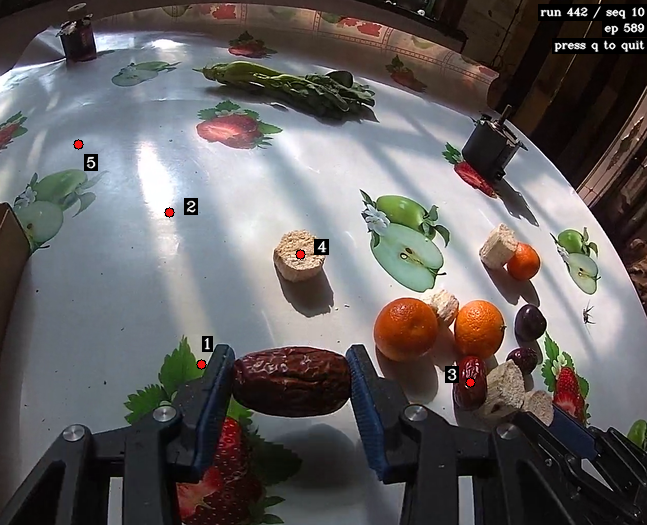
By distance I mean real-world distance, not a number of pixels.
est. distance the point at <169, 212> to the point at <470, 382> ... 203 mm
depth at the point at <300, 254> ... 167 mm
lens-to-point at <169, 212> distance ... 180 mm
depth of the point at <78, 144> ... 195 mm
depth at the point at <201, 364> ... 134 mm
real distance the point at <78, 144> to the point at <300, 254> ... 219 mm
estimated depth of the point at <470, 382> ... 148 mm
